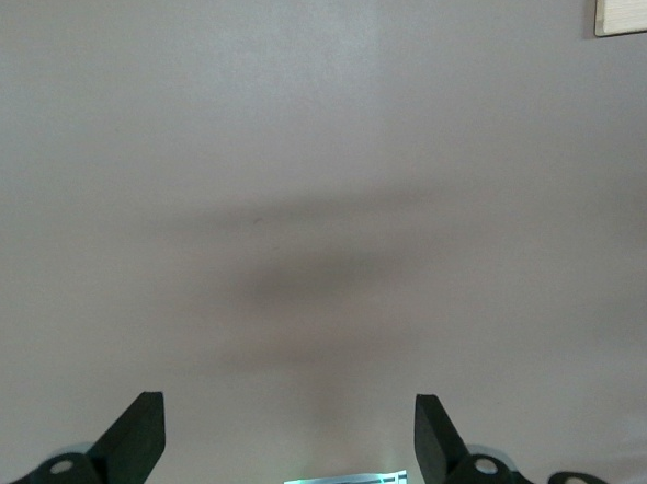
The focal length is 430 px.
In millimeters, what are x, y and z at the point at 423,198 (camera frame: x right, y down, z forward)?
(127, -55, 541)

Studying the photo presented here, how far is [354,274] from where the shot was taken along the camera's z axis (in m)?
0.568

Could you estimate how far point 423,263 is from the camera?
1.861 feet

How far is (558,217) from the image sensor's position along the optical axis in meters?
0.556

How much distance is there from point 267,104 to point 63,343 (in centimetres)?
43.2

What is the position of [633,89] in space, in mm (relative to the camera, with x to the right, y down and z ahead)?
(372, -184, 511)

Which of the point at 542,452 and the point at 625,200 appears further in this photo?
the point at 542,452

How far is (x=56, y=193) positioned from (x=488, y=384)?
64.7cm

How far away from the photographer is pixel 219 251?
1.809 feet

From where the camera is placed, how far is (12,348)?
58.2 cm

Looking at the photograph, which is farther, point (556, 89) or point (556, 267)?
point (556, 267)

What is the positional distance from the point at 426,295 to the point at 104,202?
1.427ft

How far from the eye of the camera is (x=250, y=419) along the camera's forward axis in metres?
0.632

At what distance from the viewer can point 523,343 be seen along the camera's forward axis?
0.610 meters

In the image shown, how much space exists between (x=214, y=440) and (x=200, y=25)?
0.572 meters

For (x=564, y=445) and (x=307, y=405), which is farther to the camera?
(x=564, y=445)

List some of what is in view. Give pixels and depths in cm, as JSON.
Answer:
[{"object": "cutting board", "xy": [631, 3], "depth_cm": 48.3}]

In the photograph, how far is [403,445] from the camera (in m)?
0.657
